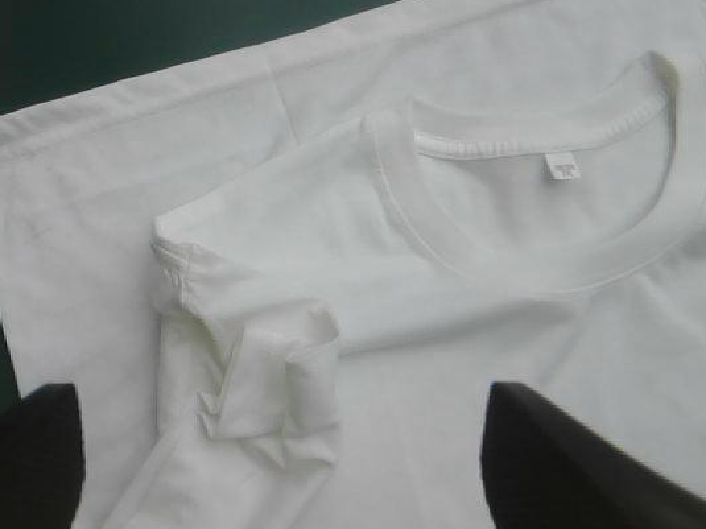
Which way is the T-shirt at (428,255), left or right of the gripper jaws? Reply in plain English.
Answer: The T-shirt at (428,255) is positioned to the gripper's right.
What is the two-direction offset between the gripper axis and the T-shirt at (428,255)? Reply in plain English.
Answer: The sideways and vertical offset from the gripper's axis to the T-shirt at (428,255) is 7.6 cm right and 4.6 cm down.
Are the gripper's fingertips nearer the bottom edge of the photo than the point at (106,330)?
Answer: Yes.
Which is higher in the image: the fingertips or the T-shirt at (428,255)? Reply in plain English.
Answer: The T-shirt at (428,255) is higher in the image.
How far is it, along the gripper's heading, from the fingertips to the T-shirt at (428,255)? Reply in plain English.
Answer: Measured along the approach axis, the fingertips are short of the T-shirt at (428,255) by 21.1 cm.
